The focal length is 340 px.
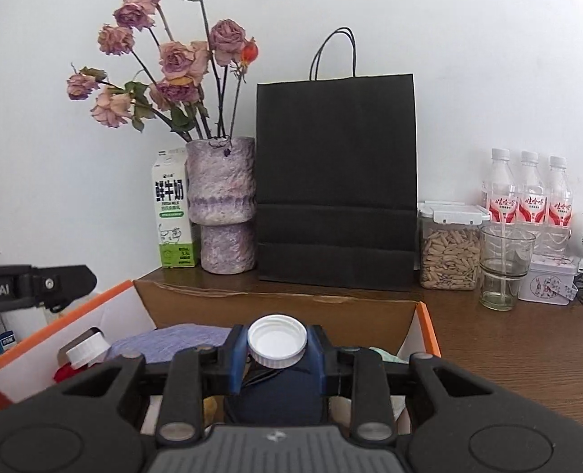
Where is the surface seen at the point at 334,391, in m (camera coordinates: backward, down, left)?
(-0.093, 0.046, -0.013)

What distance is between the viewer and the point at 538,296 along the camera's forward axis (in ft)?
1.340

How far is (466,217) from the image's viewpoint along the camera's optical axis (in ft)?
1.456

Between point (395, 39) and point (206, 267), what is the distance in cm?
55.0

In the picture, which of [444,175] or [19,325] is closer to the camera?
[444,175]

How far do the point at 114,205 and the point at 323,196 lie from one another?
1.878ft

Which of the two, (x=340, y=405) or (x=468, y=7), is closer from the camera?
(x=340, y=405)

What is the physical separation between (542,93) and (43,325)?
67.51 inches

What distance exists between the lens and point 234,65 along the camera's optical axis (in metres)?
0.549

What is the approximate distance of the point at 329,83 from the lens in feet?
1.561

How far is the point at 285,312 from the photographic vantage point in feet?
1.078

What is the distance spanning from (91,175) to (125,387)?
897 millimetres

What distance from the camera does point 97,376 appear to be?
71 millimetres

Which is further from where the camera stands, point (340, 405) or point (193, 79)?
point (193, 79)

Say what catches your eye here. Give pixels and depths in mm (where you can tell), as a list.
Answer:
- white bottle cap [277,340]: 140 mm
- glass [504,266]
- box [277,304]: 329 mm
- dark blue pouch [277,397]: 216 mm
- white-capped bottle [85,351]: 220 mm

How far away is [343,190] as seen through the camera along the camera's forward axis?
49.5 cm

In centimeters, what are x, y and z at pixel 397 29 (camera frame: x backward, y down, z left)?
(-50.2, -37.6, -19.4)

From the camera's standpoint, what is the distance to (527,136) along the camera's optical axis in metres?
0.475
